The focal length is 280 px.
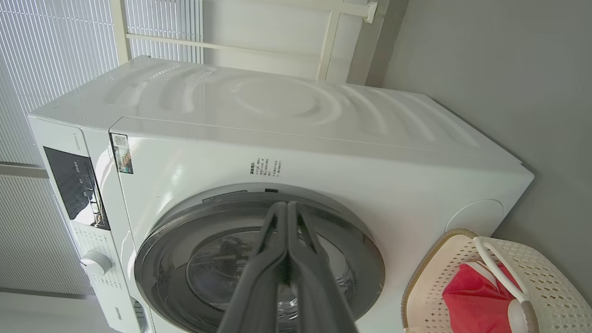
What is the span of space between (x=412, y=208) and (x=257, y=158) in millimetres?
280

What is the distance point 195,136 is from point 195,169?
5.0 cm

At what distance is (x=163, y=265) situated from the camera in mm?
478

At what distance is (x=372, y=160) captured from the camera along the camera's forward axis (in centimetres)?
42.5

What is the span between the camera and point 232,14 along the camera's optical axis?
107.5cm

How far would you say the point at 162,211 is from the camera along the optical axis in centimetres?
45.0

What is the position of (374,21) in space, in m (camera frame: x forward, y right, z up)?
(1.062, 0.295, 0.549)

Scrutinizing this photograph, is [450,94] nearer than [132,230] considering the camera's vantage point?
No

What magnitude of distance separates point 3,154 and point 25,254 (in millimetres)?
784

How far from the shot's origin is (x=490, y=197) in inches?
19.07

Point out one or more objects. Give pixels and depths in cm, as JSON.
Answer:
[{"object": "basket", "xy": [567, 302], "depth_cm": 35.5}, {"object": "door", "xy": [347, 228], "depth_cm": 44.1}, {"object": "clothes", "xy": [477, 308], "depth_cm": 44.4}]

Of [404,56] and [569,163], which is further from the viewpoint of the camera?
[404,56]

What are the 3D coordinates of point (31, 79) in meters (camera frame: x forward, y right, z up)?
(1.135, -1.206, 0.399)

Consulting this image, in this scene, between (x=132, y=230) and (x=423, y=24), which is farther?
(x=423, y=24)

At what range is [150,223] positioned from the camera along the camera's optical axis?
0.463 metres

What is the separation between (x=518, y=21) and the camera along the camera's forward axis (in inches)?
21.66

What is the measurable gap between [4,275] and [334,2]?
2.716m

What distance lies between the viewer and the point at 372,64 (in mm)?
1092
